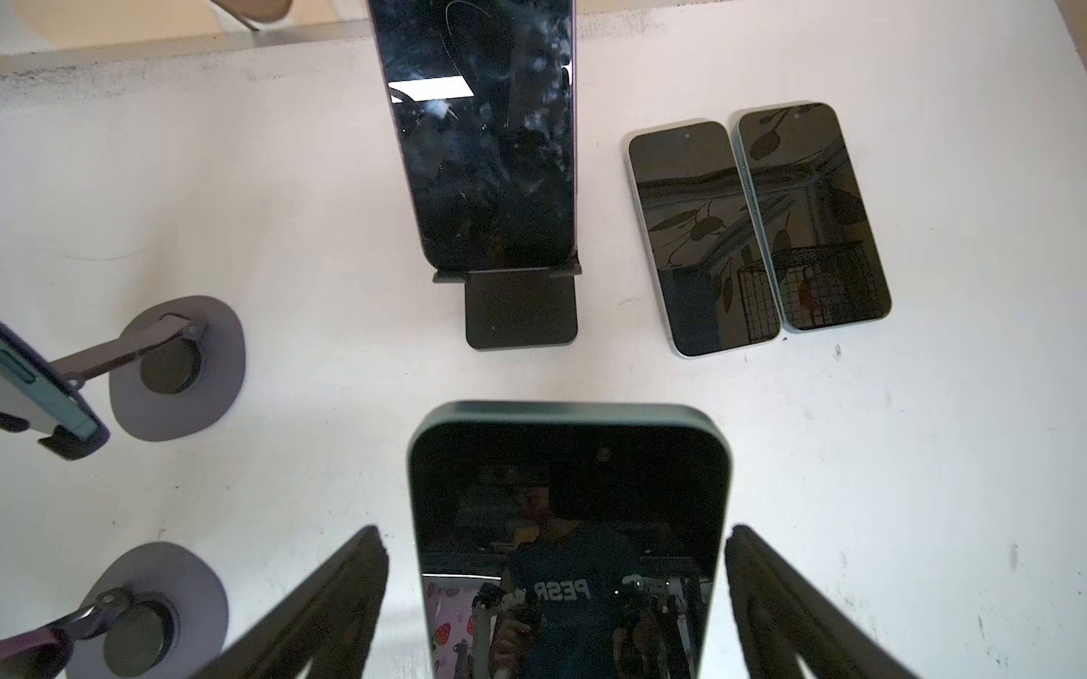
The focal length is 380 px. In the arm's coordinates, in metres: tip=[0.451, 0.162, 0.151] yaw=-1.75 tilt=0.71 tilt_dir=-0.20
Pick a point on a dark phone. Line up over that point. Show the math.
Dark phone: at (564, 528)
Spot straight below the gripper: (553, 545)
Offset right in the picture ≈ 0.002 m
Offset up in the picture ≈ 0.006 m
Picture right, in the arm's axes = (cos(yaw), sin(yaw)) = (cos(-1.75), sin(-1.75)) = (-0.178, -0.984)
Picture up, in the arm's axes = (-sin(yaw), cos(yaw)) = (0.984, -0.178)
Move = offset right * picture right + offset up * picture up = 0.002 * (-0.178, -0.984) + 0.006 * (0.984, -0.178) = (0.006, -0.003) m
New position = tip + move = (0.451, 0.162) + (0.006, -0.003) = (0.457, 0.159) m
Distance to move = sqrt(0.006^2 + (-0.003)^2) = 0.007 m
Already lined up (within 0.02 m)? 0.007 < 0.02, so yes
